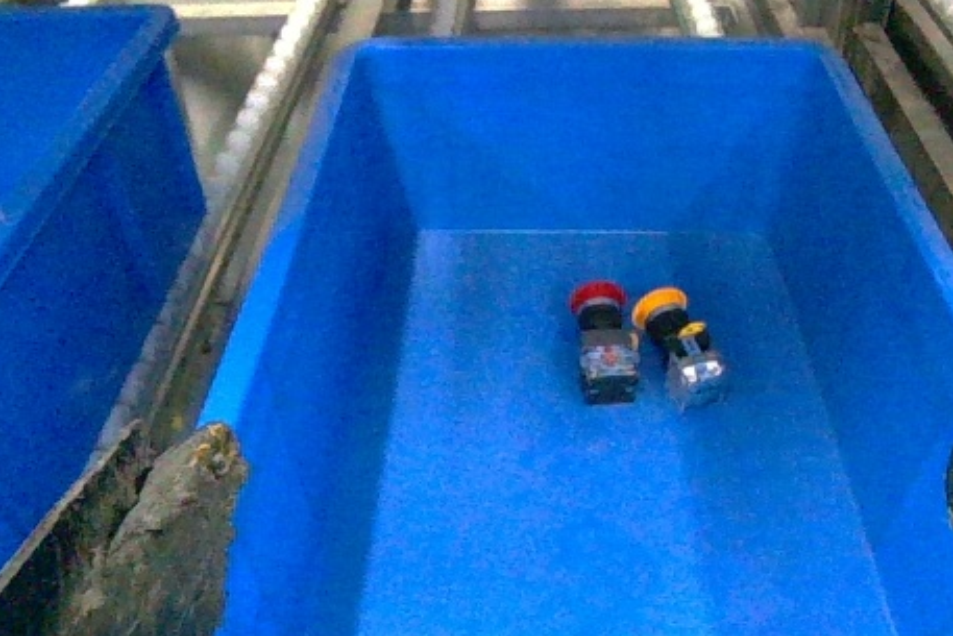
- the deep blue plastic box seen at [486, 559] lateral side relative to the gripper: Left.
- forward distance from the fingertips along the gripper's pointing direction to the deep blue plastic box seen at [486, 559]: 0.247 m.
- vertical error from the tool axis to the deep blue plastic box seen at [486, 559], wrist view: Down by 0.308 m.
